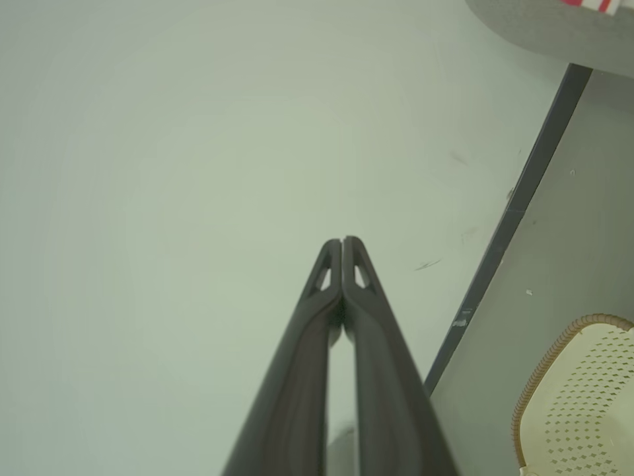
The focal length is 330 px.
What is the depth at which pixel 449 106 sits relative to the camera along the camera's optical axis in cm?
50.5

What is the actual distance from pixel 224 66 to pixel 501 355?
0.755 m

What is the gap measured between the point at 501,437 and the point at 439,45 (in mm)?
768

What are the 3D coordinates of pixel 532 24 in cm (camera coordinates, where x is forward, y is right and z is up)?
(24.2, 17.0, 16.8)

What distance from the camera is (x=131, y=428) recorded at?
1.031 metres

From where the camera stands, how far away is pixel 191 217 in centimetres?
59.6

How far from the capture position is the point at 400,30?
43.5cm

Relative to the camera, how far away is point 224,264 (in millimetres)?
671

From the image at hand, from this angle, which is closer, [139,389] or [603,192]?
[603,192]

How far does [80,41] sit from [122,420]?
3.393ft

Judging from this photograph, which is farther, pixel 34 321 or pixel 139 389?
pixel 139 389

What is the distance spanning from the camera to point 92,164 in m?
0.513

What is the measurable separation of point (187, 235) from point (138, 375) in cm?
49.5

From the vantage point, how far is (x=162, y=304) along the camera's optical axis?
71.5 centimetres

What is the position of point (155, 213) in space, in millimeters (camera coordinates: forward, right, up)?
(581, -285, 44)

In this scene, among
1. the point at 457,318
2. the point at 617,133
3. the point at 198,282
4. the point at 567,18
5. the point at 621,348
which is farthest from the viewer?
the point at 457,318

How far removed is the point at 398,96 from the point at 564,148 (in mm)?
309

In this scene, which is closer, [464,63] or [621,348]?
[621,348]

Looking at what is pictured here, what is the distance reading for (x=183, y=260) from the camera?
65.2 centimetres

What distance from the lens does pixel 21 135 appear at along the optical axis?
472 millimetres

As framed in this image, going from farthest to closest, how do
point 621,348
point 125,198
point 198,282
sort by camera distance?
1. point 198,282
2. point 125,198
3. point 621,348

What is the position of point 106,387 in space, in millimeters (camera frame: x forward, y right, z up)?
(877, -567, -404)

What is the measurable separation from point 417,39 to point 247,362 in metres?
0.824
